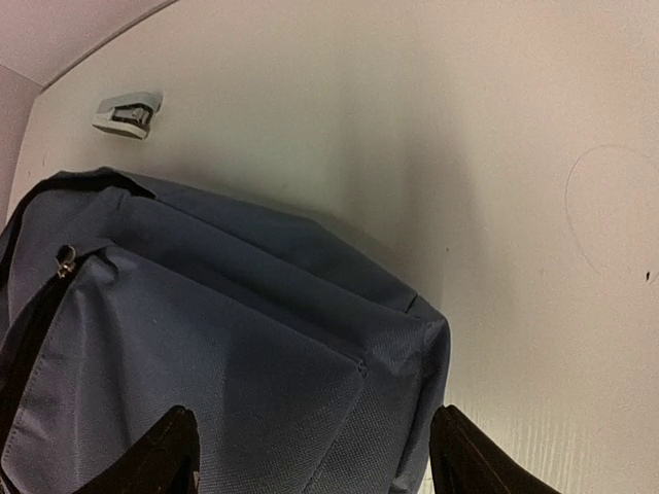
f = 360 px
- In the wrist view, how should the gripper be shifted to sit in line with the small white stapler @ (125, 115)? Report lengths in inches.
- Left by 9.1 inches, up by 2.7 inches
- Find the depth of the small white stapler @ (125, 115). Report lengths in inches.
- Approx. 13.8 inches
